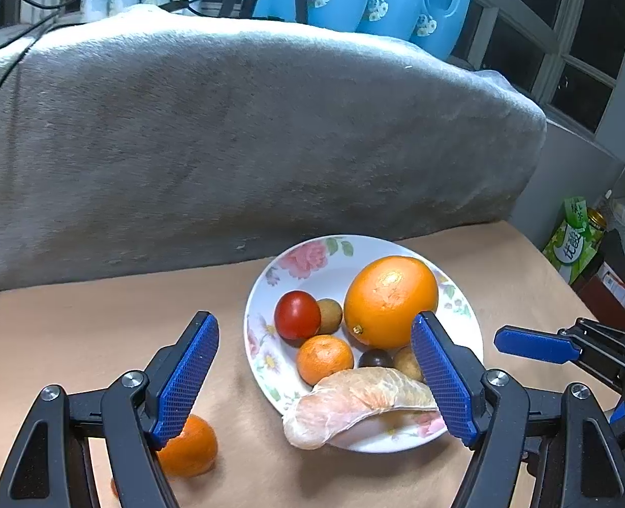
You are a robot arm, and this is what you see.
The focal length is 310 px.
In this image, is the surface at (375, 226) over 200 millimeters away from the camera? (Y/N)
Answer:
Y
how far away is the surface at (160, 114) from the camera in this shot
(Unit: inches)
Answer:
~6.0 inches
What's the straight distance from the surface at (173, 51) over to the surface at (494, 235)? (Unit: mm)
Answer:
~417 millimeters
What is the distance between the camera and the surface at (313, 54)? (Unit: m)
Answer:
~0.163 meters
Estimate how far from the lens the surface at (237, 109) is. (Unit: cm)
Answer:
~17.2 centimeters
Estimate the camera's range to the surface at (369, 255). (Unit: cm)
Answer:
~27.2 centimeters
